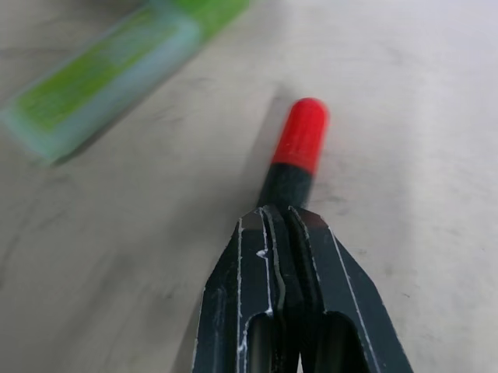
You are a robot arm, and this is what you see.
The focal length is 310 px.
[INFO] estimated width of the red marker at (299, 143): 1.6cm
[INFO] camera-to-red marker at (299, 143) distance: 10.5cm
